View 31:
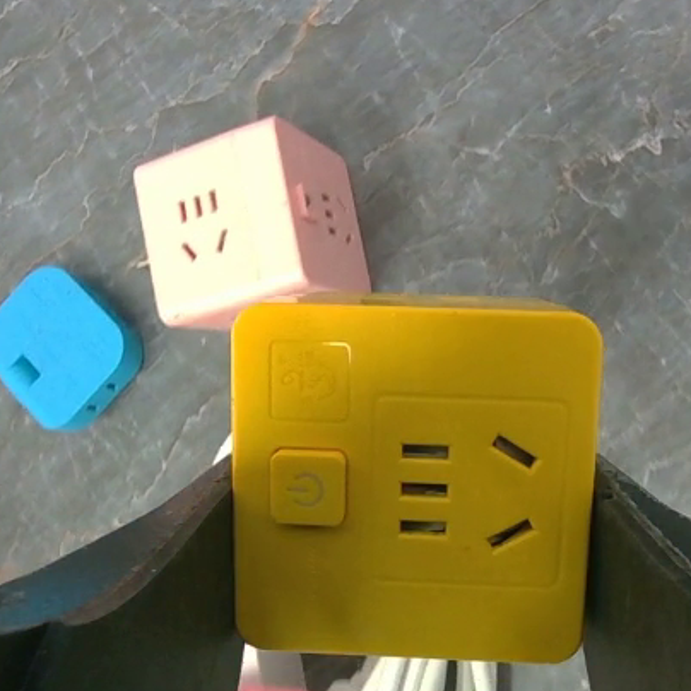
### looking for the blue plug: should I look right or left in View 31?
left

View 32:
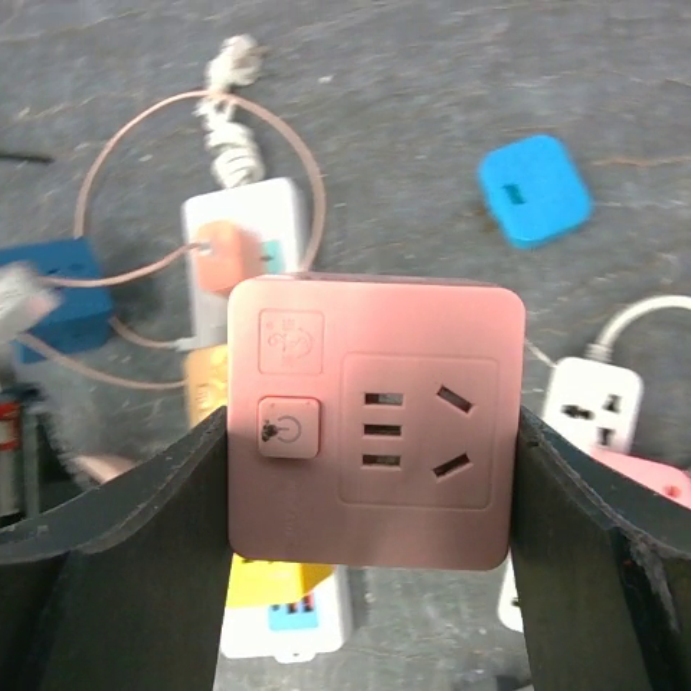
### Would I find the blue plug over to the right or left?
right

